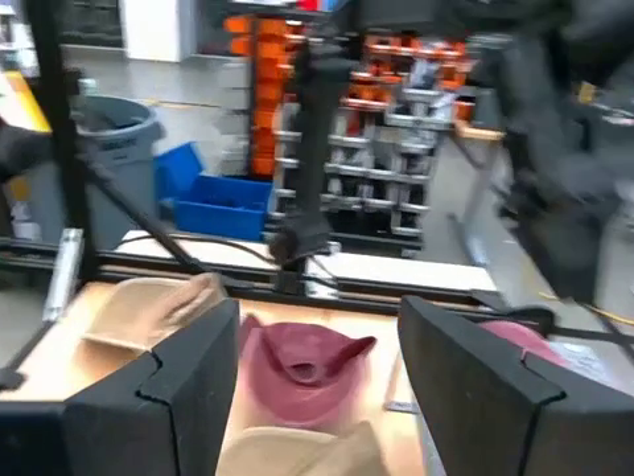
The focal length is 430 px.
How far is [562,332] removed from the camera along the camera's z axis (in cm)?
212.6

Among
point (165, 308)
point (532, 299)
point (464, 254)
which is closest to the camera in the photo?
point (165, 308)

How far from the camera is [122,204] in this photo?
654 mm

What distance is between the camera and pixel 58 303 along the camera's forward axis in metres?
0.65

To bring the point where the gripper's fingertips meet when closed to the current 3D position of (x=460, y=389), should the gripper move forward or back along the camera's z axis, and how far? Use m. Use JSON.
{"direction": "back", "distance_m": 0.031}

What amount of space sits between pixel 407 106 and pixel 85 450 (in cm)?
230.3

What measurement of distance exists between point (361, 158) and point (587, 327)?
1.38 meters

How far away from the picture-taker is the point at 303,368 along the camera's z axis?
0.60 metres

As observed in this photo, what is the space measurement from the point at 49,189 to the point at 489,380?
5.792ft

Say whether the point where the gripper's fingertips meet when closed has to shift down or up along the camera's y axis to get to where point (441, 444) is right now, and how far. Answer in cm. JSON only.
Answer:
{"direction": "down", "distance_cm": 2.2}

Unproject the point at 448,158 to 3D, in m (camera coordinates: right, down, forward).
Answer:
(1.220, -0.751, 4.124)

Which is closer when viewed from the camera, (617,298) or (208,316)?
(208,316)

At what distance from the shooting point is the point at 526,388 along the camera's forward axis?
6.4 centimetres

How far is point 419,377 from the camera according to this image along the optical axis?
95mm

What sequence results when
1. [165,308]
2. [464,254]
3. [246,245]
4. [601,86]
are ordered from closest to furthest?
1. [601,86]
2. [165,308]
3. [246,245]
4. [464,254]

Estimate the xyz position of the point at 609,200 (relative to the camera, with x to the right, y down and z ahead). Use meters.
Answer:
(0.188, -0.024, 0.291)

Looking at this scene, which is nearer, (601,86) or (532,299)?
(601,86)

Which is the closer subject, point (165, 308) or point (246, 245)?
point (165, 308)

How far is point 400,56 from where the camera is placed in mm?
2092

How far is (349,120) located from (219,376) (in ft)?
7.47

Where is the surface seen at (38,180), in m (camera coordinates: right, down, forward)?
(-1.042, -0.216, 1.487)

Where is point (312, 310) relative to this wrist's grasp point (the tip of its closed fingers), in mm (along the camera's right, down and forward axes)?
(-10, 105, 626)

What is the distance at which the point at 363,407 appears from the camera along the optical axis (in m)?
0.58

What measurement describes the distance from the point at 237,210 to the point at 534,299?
1.64m

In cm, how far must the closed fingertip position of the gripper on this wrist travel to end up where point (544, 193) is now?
26.7

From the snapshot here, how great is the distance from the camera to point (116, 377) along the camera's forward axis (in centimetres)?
6.1

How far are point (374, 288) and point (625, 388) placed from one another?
1.63 metres
